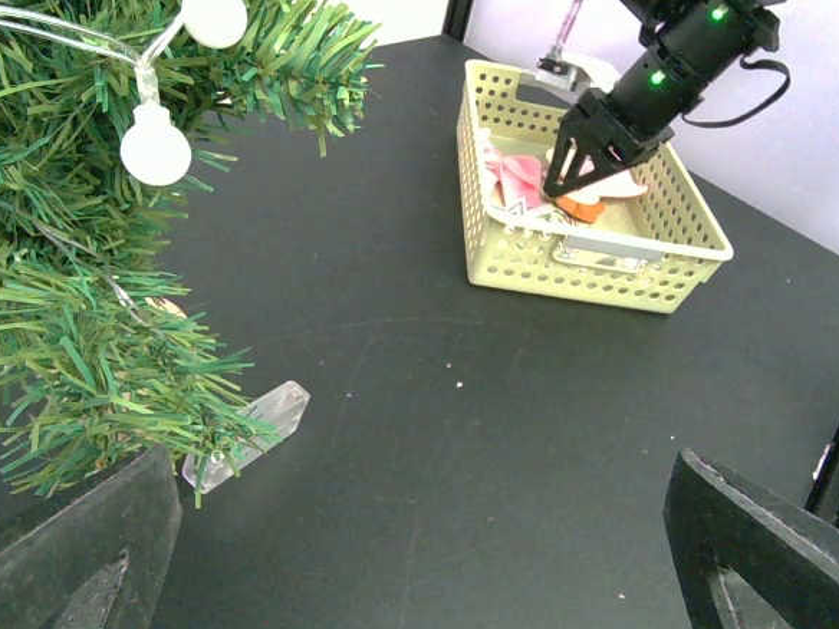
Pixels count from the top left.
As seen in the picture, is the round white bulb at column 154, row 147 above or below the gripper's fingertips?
above
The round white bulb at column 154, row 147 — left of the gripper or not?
yep
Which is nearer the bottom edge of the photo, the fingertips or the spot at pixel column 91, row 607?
the spot at pixel column 91, row 607
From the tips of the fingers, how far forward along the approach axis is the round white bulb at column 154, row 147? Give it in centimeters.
~6.2 centimeters
